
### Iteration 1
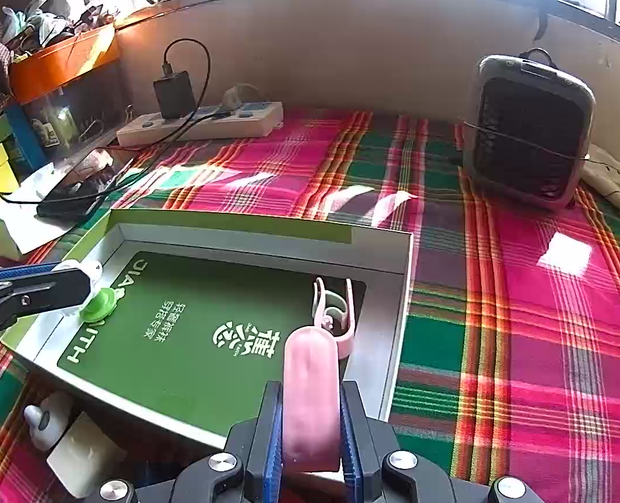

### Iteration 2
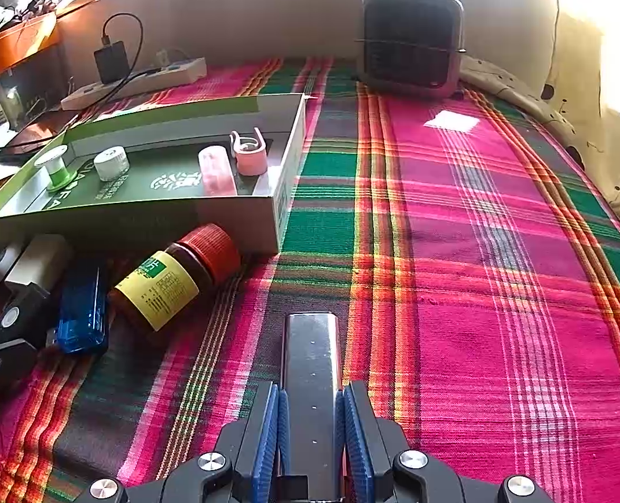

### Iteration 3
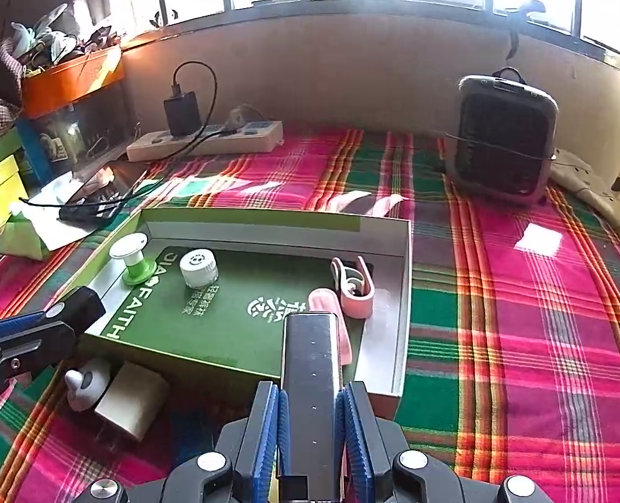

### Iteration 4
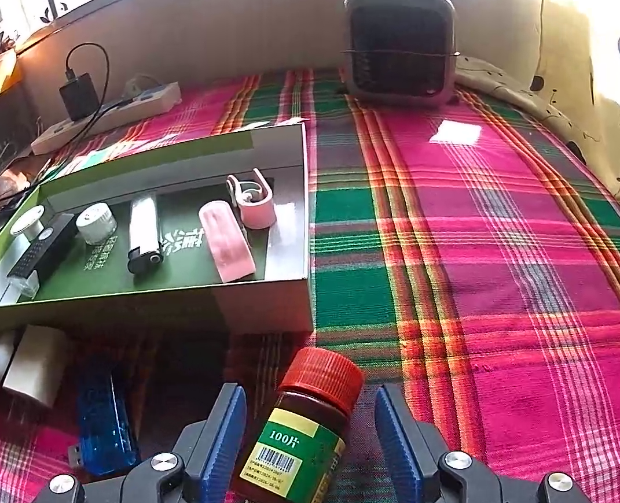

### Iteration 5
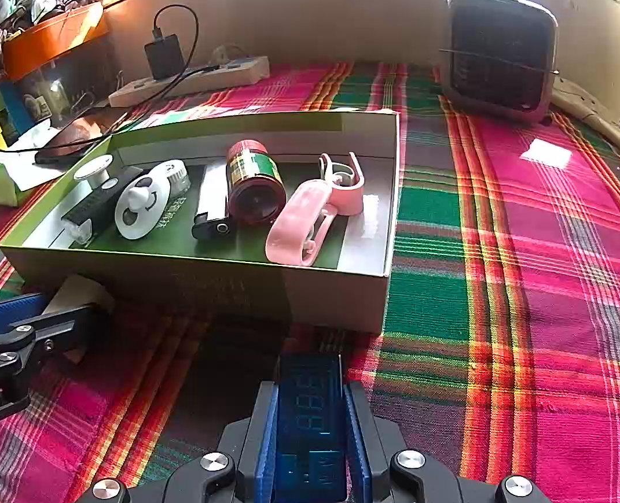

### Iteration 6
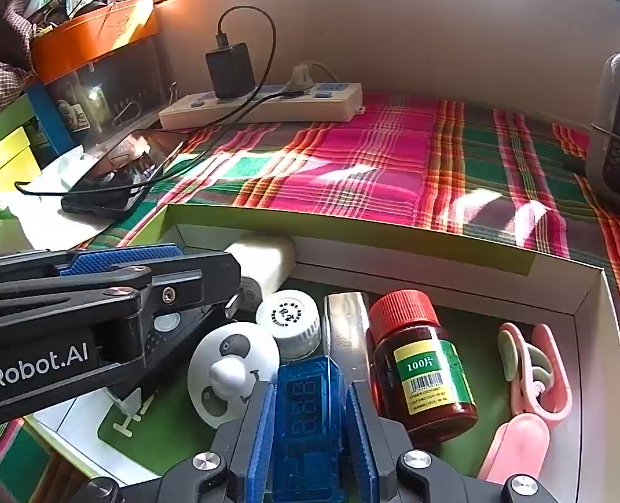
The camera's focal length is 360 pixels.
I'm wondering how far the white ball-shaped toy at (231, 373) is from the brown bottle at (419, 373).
68 millimeters
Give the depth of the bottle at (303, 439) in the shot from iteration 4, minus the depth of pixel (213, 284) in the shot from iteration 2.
-57 millimeters
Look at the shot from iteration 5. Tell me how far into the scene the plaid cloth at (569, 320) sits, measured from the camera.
136 millimeters
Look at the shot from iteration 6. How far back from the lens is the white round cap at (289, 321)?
147 millimeters
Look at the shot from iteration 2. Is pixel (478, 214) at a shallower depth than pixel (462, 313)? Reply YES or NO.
NO
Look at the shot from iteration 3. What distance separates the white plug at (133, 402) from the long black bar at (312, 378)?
116 millimeters
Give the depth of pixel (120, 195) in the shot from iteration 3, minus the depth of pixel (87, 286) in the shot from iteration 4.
206 millimeters
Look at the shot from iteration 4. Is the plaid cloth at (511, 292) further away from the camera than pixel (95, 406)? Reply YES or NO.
YES
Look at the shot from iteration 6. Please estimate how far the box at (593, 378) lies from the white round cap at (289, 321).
138 millimeters
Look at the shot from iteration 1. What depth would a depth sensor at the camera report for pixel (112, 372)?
187 millimeters
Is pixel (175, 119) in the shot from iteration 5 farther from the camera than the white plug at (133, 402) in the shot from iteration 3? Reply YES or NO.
YES
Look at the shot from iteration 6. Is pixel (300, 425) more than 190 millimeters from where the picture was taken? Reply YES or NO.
NO
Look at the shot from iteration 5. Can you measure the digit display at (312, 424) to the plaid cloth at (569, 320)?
132 millimeters
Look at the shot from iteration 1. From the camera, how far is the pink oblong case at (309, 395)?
103 millimeters
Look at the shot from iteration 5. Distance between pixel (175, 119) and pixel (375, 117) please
253 millimeters
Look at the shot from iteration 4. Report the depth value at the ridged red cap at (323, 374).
111 millimeters
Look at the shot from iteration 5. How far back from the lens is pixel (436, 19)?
416 millimeters
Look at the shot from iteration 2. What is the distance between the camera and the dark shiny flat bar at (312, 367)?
123 millimeters
